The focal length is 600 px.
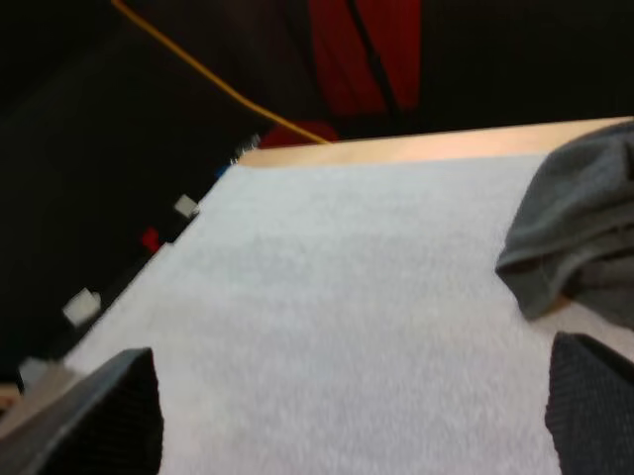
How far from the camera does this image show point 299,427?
0.541 metres

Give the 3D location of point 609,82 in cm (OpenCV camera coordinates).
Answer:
(48.6, -28.0, 103.5)

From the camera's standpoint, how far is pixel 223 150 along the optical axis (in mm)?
1503

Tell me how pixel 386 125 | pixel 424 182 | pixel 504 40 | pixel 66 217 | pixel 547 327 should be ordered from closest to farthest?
pixel 547 327 → pixel 424 182 → pixel 504 40 → pixel 66 217 → pixel 386 125

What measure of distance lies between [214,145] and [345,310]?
96.0cm

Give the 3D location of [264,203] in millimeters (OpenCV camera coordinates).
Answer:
(-86, -62, 863)

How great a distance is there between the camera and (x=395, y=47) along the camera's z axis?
52.69 inches

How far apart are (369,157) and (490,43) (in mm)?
496

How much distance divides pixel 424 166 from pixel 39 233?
88.1 cm

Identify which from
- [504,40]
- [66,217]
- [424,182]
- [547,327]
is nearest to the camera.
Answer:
[547,327]

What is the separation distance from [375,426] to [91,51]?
108.0 cm

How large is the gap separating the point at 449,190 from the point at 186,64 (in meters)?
0.918

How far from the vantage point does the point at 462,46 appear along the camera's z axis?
1210 mm

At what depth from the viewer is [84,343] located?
80.2 centimetres

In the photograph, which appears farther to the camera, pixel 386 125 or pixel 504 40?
pixel 386 125

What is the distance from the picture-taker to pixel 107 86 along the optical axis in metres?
1.299

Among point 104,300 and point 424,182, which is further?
point 104,300

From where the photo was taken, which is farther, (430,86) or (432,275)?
(430,86)

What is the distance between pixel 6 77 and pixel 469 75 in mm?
915

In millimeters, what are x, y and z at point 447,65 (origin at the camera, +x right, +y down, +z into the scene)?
(258, -381, 1273)

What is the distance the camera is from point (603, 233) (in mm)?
475

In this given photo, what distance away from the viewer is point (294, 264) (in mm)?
723

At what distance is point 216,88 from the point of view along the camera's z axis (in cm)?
146.1
